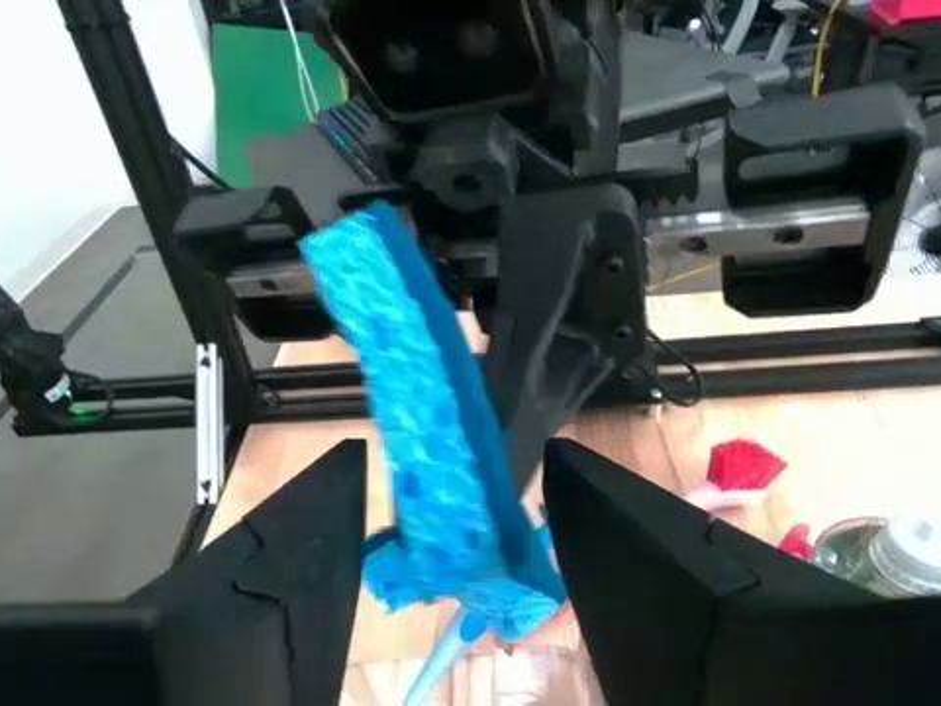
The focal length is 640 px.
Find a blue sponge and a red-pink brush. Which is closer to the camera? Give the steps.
Blue sponge: pixel (463, 552), depth ≈ 9.2 cm
Red-pink brush: pixel (747, 467), depth ≈ 48.3 cm
Compare the depths: 9.2 < 48.3
Answer: blue sponge
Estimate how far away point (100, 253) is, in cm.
324.3
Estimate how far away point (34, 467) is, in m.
1.90
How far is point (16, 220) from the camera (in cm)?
295.6
